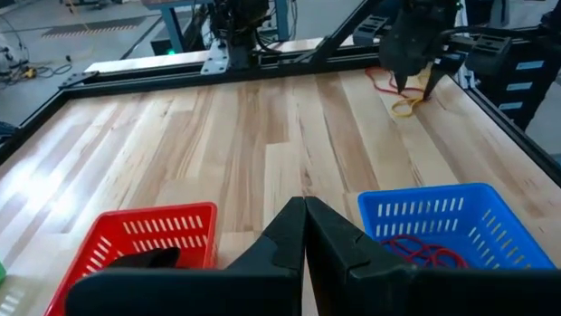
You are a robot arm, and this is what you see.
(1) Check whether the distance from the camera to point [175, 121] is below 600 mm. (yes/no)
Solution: Yes.
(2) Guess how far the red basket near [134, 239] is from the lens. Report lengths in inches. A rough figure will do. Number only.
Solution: 11
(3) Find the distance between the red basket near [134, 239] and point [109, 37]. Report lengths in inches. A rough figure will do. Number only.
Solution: 175
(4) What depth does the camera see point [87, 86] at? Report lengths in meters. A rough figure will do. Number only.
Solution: 0.59
